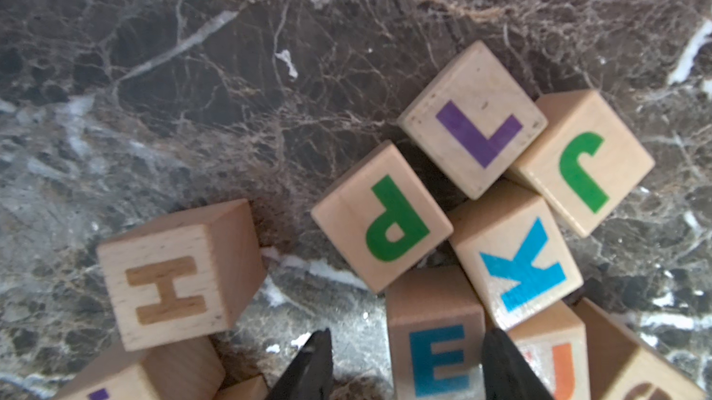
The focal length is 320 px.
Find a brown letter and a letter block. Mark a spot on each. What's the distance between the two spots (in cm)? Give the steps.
Brown letter: pixel (158, 274), depth ≈ 8.7 cm
Letter block: pixel (474, 120), depth ≈ 8.7 cm
Gap in the image plane ≈ 9.4 cm
Depth gap = 8.7 − 8.7 = 0.0 cm
Distance = √(gap in the image plane² + depth gap²) = √(9.4² + 0.0²) = 9.4 cm
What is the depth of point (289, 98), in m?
0.113
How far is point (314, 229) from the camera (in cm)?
11.8
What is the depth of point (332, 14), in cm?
11.1
